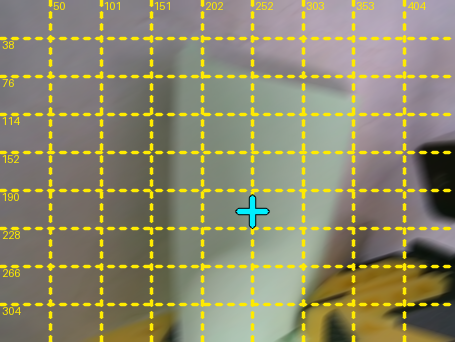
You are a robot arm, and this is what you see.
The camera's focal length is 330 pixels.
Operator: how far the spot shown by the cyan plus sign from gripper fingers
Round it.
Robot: About 4cm
